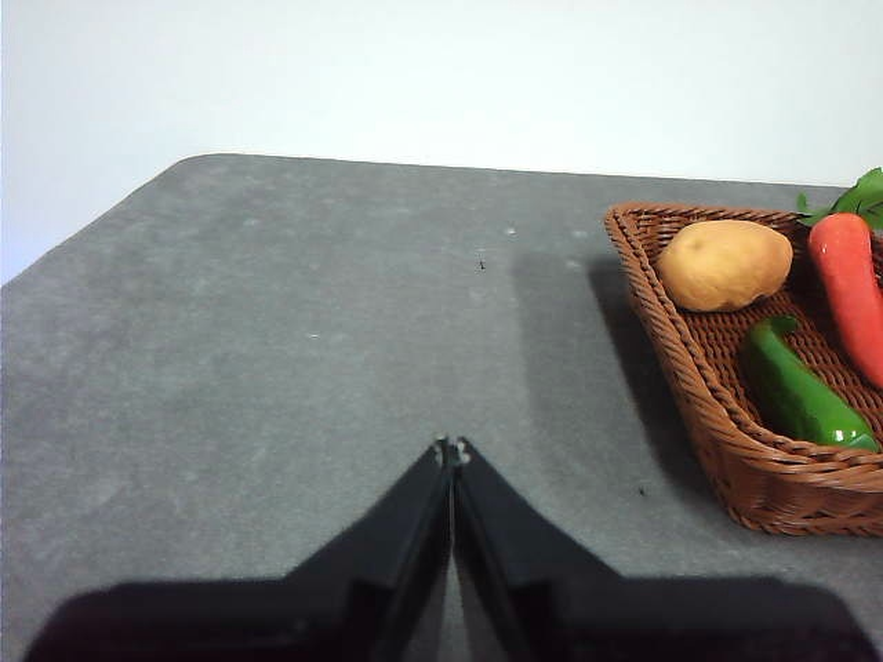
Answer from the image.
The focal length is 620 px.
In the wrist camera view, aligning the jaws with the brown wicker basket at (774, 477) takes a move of 12 centimetres to the right and 7 centimetres down.
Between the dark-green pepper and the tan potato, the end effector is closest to the dark-green pepper.
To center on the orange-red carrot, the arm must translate right.
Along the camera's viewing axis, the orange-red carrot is 39 centimetres out.
